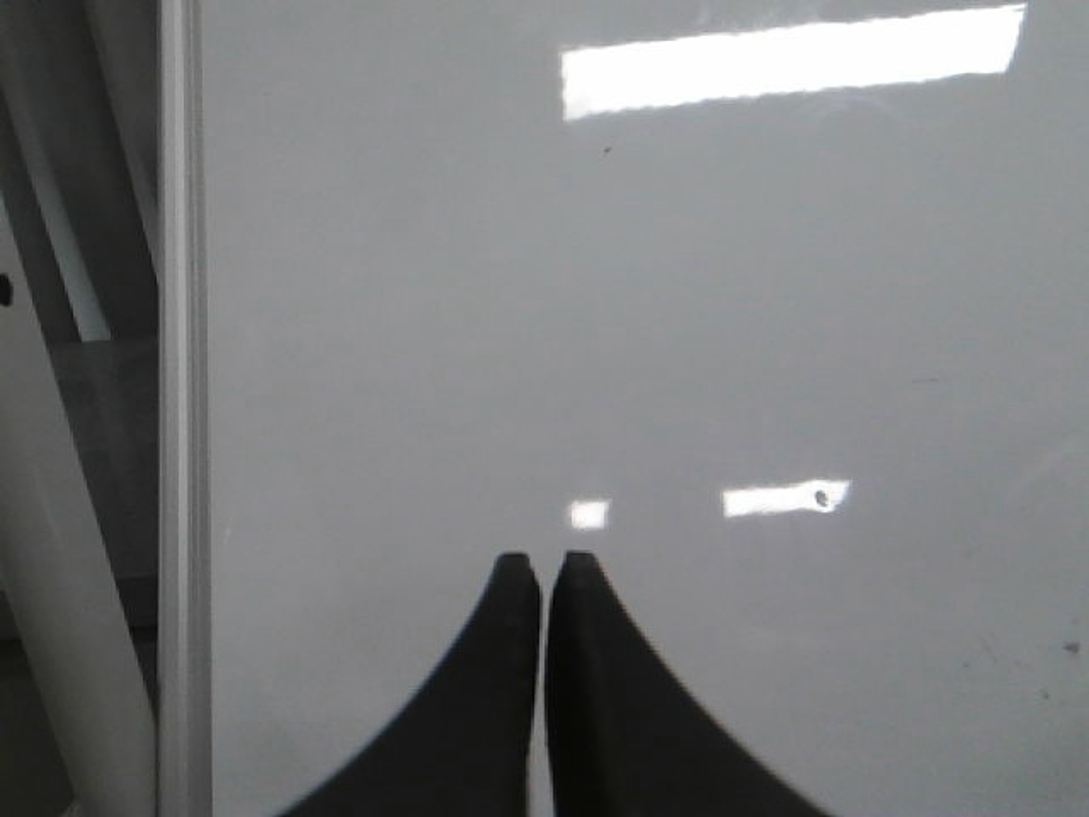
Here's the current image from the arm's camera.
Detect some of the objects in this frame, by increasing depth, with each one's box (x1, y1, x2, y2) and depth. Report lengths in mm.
1. white metal pole: [0, 208, 155, 817]; 274 mm
2. white metal pole: [158, 0, 214, 817]; 315 mm

